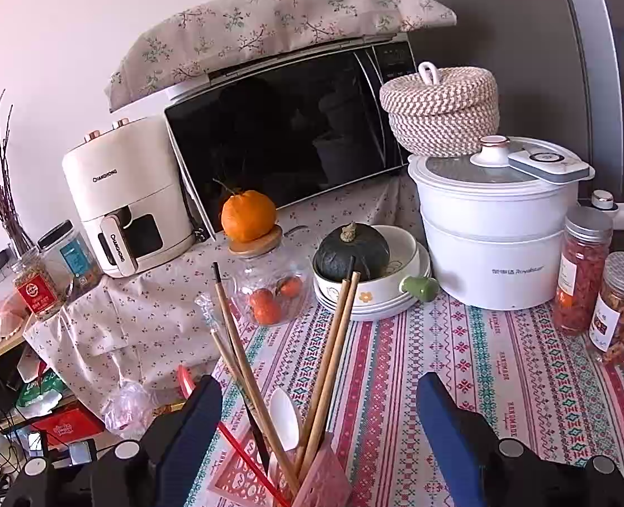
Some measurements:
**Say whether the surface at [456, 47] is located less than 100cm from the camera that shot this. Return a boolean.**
True

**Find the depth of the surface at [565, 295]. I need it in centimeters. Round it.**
32cm

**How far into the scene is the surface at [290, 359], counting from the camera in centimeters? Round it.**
45cm

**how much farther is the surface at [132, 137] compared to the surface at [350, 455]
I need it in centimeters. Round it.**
26cm

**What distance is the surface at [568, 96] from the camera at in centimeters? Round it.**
42cm

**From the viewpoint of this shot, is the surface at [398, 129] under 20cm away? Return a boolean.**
False

